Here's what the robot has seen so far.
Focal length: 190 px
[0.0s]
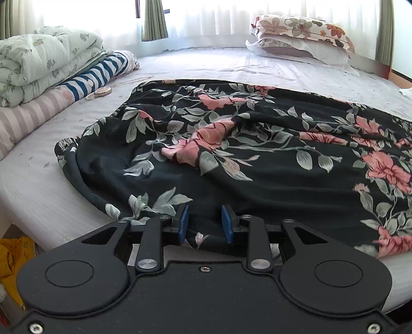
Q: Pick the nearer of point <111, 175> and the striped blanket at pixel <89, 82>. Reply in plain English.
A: Comparing how far point <111, 175> and the striped blanket at pixel <89, 82> are from the camera, the nearer is point <111, 175>.
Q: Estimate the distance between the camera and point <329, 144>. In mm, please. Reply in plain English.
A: The distance between the lens and point <329, 144> is 247 mm.
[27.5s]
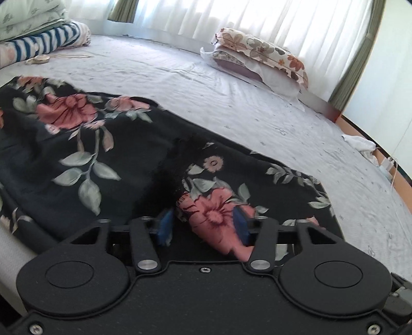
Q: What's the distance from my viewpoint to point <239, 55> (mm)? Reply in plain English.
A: In this image, the depth of point <239, 55> is roughly 1081 mm.
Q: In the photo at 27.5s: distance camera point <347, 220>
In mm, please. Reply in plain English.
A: The camera sees point <347, 220> at a depth of 285 mm.
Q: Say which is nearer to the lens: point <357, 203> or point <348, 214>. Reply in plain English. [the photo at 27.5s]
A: Depth-wise, of point <357, 203> and point <348, 214>, the nearer is point <348, 214>.
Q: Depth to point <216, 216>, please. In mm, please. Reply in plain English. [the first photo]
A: Judging by eye, point <216, 216> is 165 mm from the camera.
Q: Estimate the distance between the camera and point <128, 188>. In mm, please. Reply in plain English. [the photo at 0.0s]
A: Measured from the camera, point <128, 188> is 195 mm away.
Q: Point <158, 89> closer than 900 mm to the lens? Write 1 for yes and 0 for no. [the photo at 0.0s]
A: 1
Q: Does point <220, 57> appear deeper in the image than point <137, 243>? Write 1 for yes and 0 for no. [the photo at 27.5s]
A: 1
